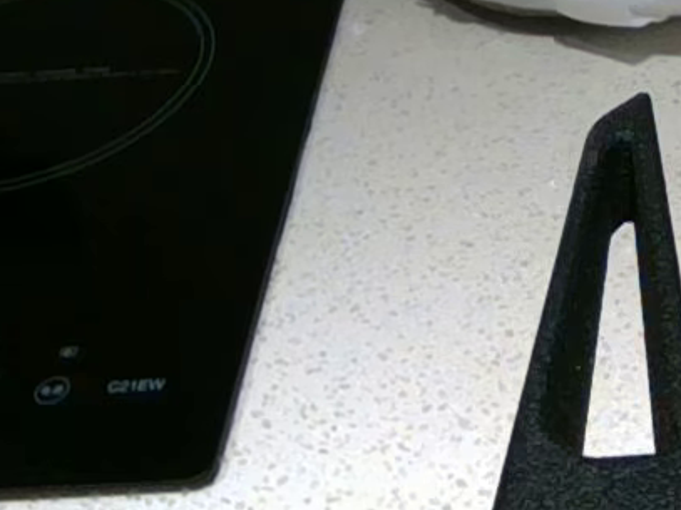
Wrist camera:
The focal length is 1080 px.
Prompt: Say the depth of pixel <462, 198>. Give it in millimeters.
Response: I'd estimate 470 mm.

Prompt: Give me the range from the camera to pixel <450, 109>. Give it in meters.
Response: About 0.515 m.

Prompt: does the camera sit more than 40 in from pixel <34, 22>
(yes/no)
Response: No.

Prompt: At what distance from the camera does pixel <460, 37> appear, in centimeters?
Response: It's about 55.9 cm away.

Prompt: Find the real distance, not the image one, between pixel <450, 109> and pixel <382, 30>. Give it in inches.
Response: Around 3.3 in.

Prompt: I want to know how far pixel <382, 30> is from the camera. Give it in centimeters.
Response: Approximately 57.7 cm.

